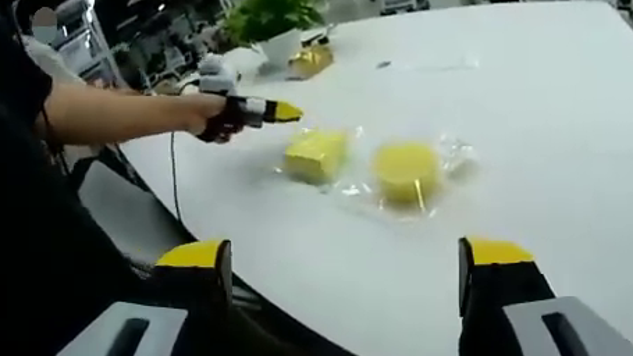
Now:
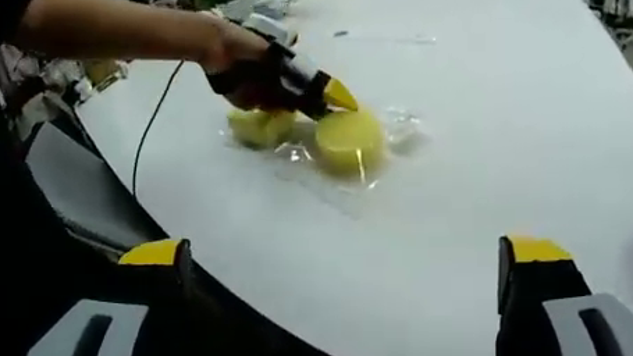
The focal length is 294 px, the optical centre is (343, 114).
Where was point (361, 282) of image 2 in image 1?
[426, 305]
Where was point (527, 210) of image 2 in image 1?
[577, 224]
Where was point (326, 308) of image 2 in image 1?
[393, 331]
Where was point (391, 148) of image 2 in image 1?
[447, 175]
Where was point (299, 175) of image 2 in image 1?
[360, 208]
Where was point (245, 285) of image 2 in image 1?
[312, 315]
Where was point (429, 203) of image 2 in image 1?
[486, 226]
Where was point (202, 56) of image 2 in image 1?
moved
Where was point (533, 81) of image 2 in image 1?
[573, 96]
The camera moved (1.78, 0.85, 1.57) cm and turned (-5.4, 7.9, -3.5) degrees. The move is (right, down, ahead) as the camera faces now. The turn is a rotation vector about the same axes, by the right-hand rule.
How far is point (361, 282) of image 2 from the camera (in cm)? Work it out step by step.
In image 1: (426, 305)
Lens distortion: too large to triangulate
Depth by eye ≈ 22.1 cm
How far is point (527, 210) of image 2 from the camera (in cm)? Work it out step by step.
In image 1: (577, 224)
Lens distortion: too large to triangulate
Depth by eye ≈ 23.3 cm
